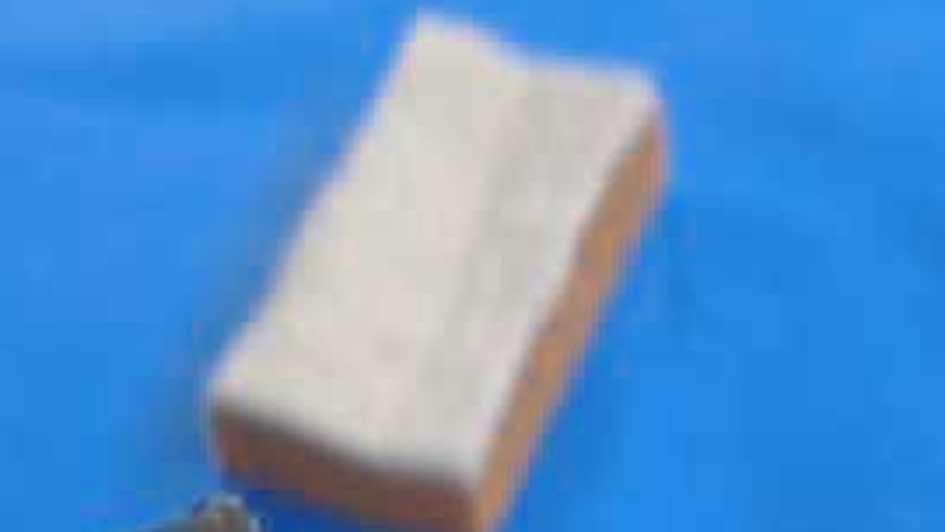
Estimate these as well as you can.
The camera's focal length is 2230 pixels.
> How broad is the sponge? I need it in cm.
Roughly 6.3 cm.
